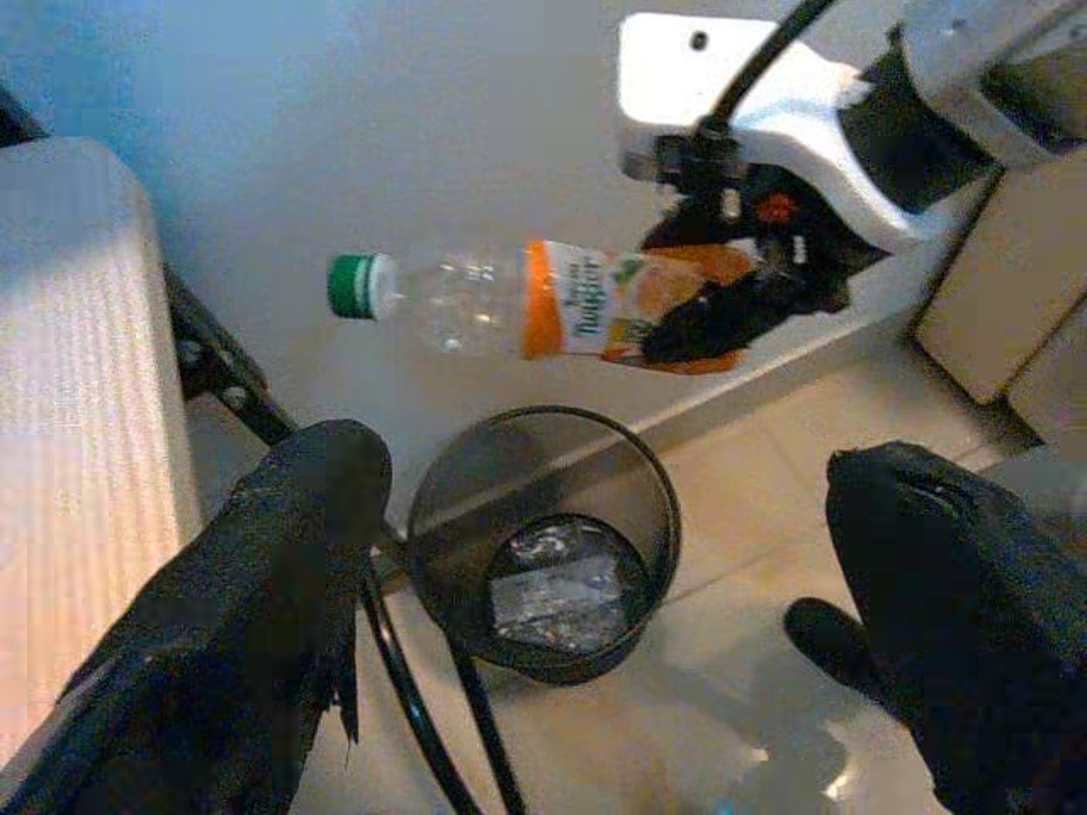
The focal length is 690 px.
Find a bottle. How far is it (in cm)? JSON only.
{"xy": [549, 297], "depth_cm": 28.8}
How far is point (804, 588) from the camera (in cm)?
79.7
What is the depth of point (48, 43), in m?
0.295
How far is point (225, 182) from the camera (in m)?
0.383
